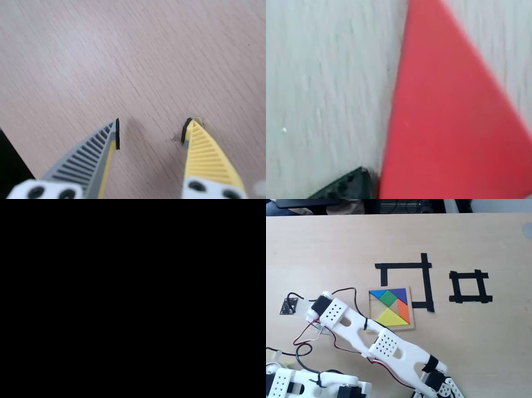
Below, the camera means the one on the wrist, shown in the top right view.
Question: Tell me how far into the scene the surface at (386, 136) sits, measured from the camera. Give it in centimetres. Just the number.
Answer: 11.5

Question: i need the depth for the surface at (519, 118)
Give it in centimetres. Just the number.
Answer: 11.6

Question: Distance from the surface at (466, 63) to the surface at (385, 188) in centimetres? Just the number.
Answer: 4.3

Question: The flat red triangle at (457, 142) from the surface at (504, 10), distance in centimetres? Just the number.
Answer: 3.8

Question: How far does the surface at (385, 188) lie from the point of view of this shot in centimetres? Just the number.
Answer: 11.6

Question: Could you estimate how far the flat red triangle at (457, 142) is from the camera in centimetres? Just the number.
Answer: 11.4

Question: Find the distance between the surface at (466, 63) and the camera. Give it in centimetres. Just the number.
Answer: 10.9

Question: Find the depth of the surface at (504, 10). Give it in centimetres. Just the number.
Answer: 10.8

